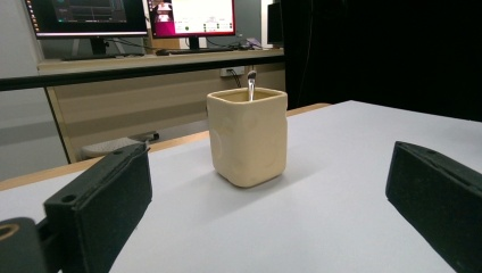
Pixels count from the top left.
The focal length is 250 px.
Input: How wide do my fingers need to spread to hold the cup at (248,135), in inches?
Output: 3.8 inches
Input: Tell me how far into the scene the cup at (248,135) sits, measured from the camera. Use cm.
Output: 27.3 centimetres
